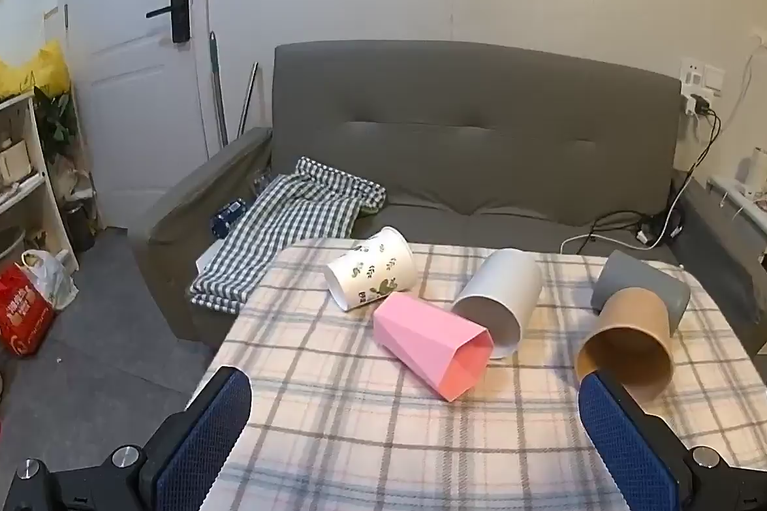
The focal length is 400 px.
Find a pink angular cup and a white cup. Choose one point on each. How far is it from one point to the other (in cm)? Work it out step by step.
Pink angular cup: at (444, 348), depth ≈ 30.1 cm
White cup: at (379, 265), depth ≈ 40.5 cm
Gap across the image ≈ 8.4 cm
Depth gap = 40.5 − 30.1 = 10.4 cm
Straight-line distance = √(gap across the image² + depth gap²) = √(8.4² + 10.4²) = 13.4 cm
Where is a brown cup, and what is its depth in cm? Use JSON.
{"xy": [629, 342], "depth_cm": 36.3}
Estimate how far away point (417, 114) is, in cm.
101.1
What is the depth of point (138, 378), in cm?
90.9
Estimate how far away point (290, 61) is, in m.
1.007
